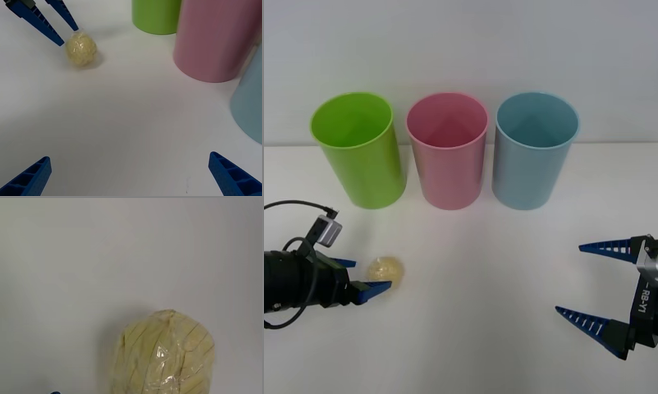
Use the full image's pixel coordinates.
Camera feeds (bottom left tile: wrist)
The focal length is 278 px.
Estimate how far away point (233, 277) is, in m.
0.242
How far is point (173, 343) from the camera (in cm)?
14.5
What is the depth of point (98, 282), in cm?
20.2
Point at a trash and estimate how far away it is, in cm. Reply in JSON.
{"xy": [164, 366], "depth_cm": 14.2}
